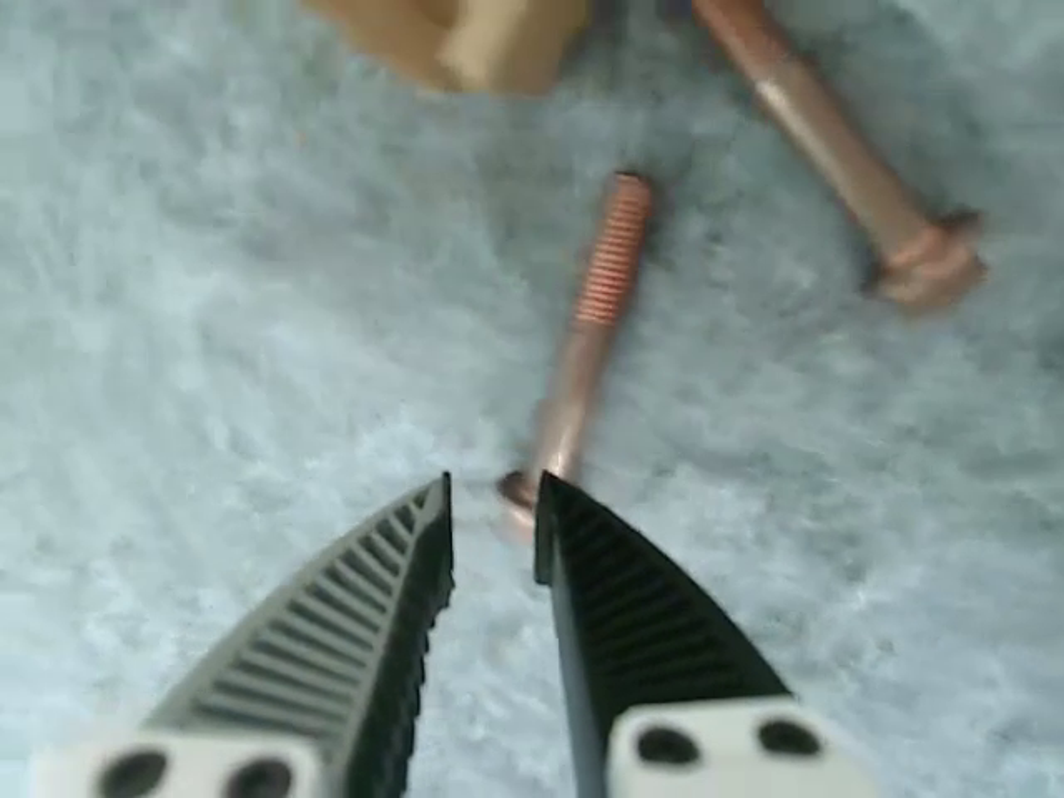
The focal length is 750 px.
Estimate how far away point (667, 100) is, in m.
0.145
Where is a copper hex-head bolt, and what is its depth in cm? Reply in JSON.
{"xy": [607, 283], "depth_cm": 15.1}
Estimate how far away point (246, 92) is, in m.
0.163
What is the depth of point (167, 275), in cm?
18.0
